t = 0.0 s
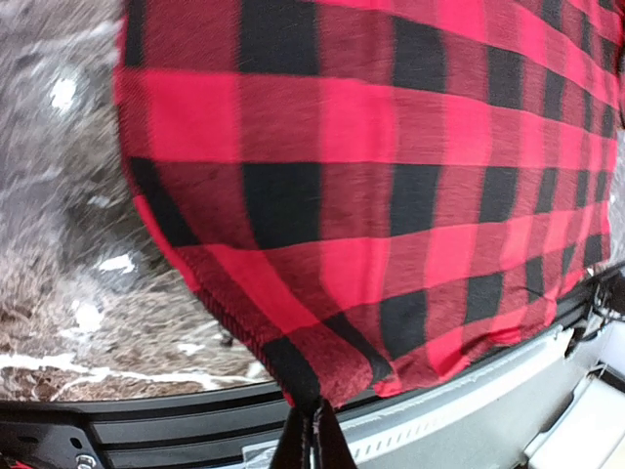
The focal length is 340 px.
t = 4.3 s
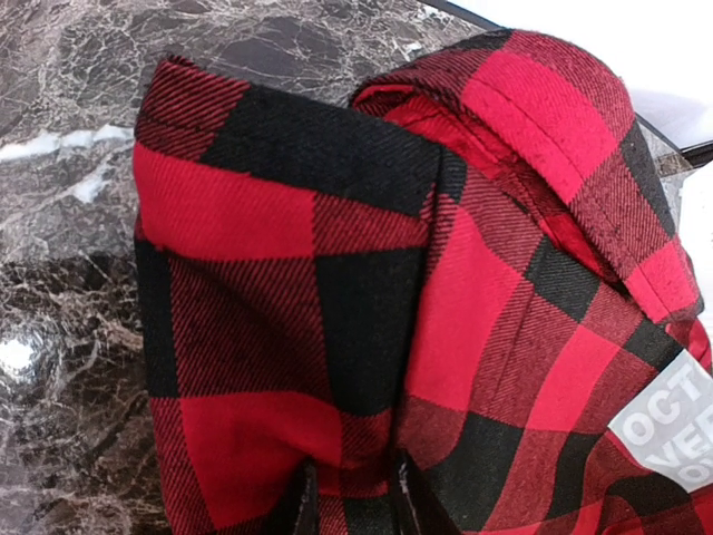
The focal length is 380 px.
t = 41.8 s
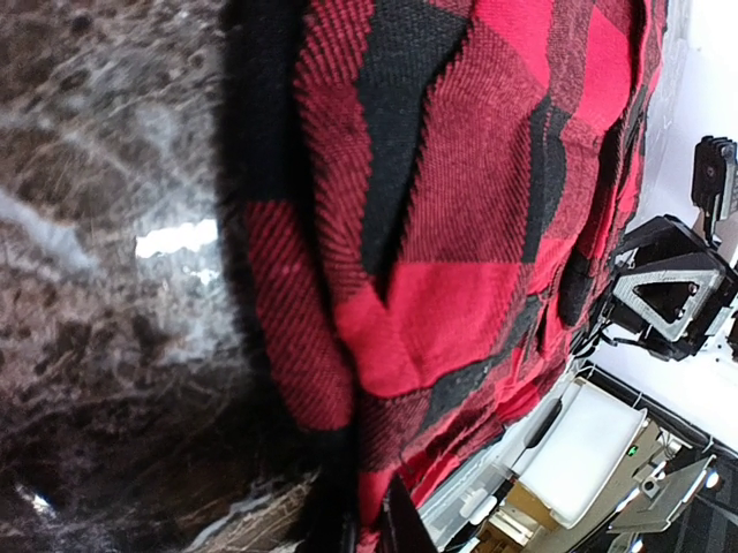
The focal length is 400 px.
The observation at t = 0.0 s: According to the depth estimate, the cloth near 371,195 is 16.6 cm from the camera.
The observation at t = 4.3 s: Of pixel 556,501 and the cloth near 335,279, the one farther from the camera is pixel 556,501.
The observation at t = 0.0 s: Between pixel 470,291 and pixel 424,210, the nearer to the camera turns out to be pixel 424,210.
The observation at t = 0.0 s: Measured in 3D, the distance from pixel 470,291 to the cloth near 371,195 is 11.7 cm.
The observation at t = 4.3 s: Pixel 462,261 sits 7.5 cm from the camera.
